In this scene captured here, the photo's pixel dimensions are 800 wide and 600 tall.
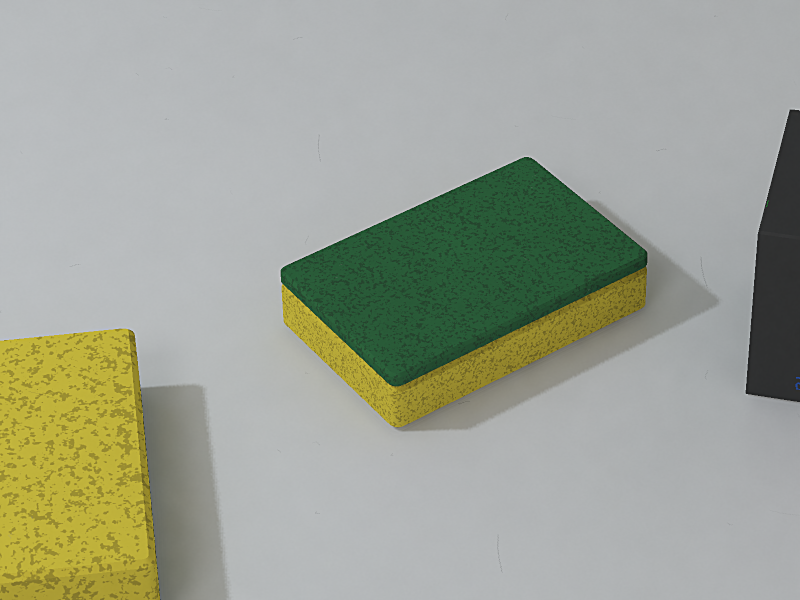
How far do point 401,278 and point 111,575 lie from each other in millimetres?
167

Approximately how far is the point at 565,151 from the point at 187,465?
21.6cm

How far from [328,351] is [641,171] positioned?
16.0 centimetres

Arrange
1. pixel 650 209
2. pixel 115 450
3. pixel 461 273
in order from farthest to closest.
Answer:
pixel 650 209
pixel 461 273
pixel 115 450

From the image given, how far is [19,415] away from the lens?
94.7 cm

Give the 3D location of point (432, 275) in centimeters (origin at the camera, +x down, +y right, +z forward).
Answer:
(-0.9, 1.1, 100.3)

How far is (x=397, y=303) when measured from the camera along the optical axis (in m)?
0.992

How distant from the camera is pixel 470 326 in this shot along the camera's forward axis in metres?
0.982

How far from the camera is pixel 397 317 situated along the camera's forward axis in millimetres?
986

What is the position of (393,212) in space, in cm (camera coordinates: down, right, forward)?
(-3.2, -0.2, 107.1)

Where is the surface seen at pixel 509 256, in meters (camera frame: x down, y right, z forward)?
(-0.015, 0.038, 1.010)

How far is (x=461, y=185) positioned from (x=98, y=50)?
191 mm

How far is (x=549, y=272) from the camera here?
1.003 m

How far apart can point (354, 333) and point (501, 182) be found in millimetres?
97

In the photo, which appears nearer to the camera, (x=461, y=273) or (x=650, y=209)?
(x=461, y=273)

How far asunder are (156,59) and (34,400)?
23.5 centimetres

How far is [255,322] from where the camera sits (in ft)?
3.364

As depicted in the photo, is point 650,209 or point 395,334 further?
point 650,209

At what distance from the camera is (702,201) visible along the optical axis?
1.072 metres

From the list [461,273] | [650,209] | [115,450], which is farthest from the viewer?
[650,209]

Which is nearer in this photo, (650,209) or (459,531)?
(459,531)

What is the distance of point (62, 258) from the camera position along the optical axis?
105.5cm

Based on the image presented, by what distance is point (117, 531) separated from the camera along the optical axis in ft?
2.971
